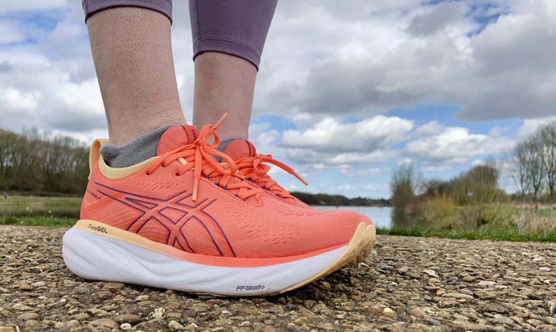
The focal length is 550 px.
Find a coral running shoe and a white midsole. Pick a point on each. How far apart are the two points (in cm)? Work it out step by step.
Coral running shoe: pixel (202, 226), depth ≈ 48.9 cm
White midsole: pixel (182, 272), depth ≈ 47.9 cm
Gap across the image ≈ 4.2 cm
Depth gap = 48.9 - 47.9 = 1.0 cm
Total distance = √(gap across the image² + depth gap²) = √(4.2² + 1.0²) = 4.3 cm
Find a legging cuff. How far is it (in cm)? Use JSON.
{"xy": [227, 49], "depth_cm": 64.7}
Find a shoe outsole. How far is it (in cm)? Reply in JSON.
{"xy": [116, 246], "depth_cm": 51.2}
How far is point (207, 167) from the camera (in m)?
0.527
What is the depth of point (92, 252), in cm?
51.6
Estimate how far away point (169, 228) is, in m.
0.493
